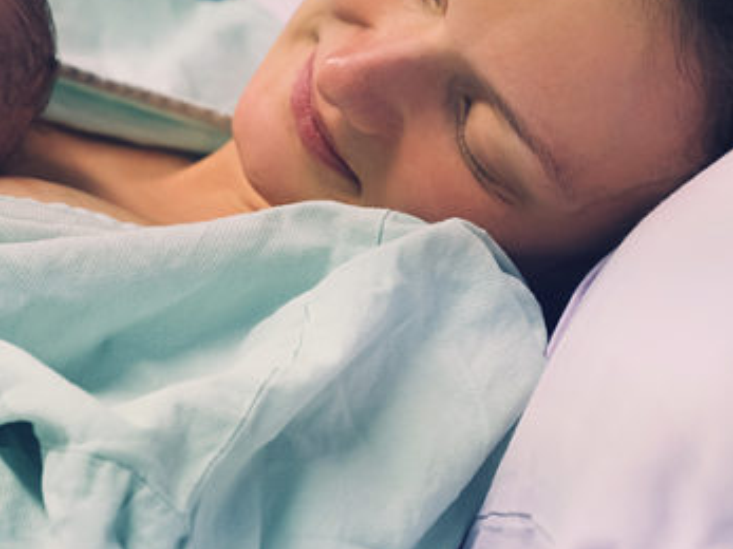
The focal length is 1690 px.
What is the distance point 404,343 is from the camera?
0.77 m

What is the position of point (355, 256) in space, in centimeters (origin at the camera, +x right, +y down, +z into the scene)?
(-1, -1, 79)

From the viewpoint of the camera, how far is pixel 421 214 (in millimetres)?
895

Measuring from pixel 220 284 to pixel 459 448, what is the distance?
132 millimetres

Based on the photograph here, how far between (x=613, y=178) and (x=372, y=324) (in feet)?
0.66

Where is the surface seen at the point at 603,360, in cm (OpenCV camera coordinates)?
(10, 4, 72)

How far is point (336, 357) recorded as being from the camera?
72cm

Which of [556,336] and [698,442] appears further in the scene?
[556,336]

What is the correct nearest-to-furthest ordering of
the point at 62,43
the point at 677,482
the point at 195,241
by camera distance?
the point at 677,482 < the point at 195,241 < the point at 62,43

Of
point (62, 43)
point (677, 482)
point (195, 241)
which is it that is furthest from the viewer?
point (62, 43)

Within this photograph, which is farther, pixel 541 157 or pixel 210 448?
pixel 541 157

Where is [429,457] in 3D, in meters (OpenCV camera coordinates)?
(0.03, 0.08, 0.74)

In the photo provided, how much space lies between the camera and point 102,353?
0.77 metres

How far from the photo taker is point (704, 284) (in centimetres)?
72

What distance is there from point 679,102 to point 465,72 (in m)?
0.11

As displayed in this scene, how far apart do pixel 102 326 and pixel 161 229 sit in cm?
5

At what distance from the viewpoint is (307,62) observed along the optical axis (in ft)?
3.11

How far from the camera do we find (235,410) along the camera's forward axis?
0.69m

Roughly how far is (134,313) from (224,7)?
0.53 meters

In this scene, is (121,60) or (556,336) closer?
(556,336)

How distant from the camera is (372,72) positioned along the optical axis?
2.83ft

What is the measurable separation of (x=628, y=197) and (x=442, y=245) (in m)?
0.14

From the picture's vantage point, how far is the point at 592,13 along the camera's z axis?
850 millimetres
